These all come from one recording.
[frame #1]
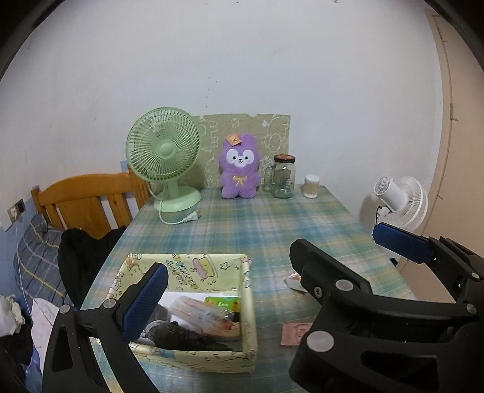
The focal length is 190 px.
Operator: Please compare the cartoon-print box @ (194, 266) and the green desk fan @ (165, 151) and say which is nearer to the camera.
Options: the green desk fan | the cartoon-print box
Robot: the cartoon-print box
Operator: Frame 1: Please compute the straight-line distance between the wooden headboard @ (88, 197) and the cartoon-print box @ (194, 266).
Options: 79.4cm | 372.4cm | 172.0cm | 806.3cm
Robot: 79.4cm
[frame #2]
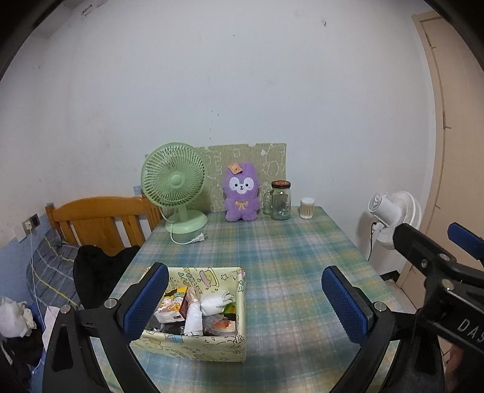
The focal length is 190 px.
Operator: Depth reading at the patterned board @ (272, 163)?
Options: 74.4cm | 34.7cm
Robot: 74.4cm
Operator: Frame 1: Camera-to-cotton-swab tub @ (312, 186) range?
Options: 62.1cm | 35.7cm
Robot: 62.1cm
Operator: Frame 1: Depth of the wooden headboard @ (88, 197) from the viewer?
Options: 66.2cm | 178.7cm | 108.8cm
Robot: 66.2cm
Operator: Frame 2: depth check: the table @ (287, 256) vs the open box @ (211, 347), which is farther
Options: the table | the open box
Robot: the table
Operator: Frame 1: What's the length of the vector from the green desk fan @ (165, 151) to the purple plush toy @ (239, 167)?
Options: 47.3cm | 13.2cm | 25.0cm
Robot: 25.0cm
